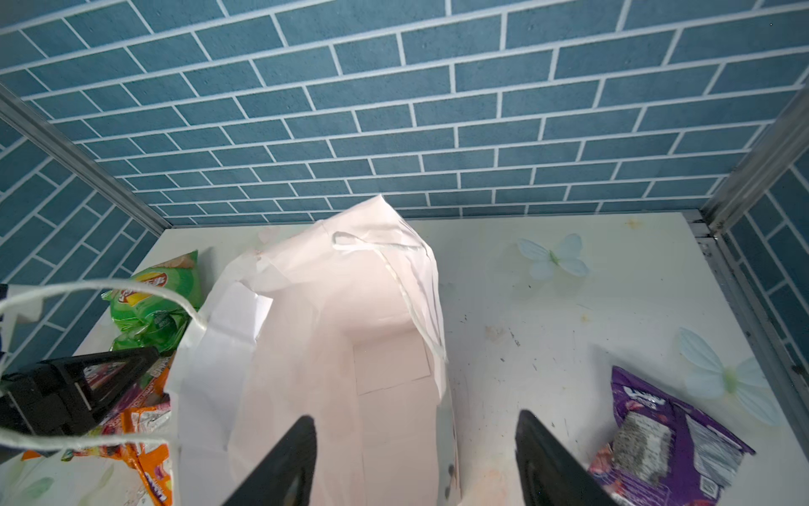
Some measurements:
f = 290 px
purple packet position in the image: [656, 429]
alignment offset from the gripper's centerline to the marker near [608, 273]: Not found.
